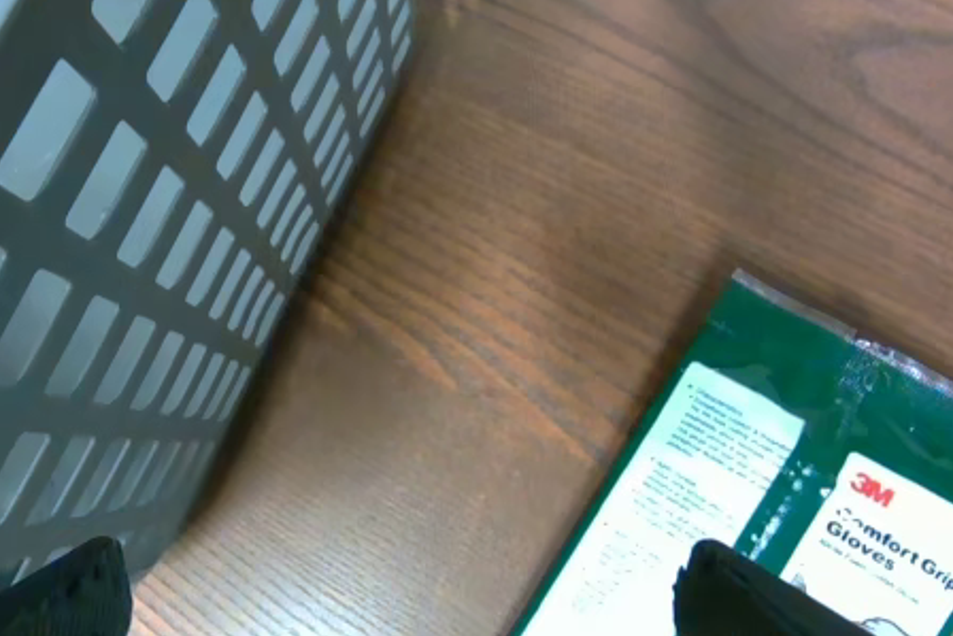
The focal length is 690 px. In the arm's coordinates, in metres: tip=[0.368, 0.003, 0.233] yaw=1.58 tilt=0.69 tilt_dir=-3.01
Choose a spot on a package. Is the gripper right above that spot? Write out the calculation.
Package: at (813, 454)
Going straight down, the gripper lands at: (443, 522)
Offset right in the picture ≈ 0.152 m
Offset up in the picture ≈ 0.030 m
Picture right, in the arm's axes = (cos(yaw), sin(yaw)) = (cos(1.58), sin(1.58)) = (-0.009, 1.000)
Picture up, in the arm's axes = (-sin(yaw), cos(yaw)) = (-1.000, -0.009)
Move = offset right × picture right + offset up × picture up = 0.152 × (-0.009, 1.000) + 0.030 × (-1.000, -0.009) = (-0.031, 0.152) m
Goal = tip + move = (0.368, 0.003) + (-0.031, 0.152) = (0.337, 0.155) m
Length of the move = √((-0.031)² + 0.152²) = 0.155 m
Lined up (within 0.02 m)? 0.155 ≥ 0.02, so no
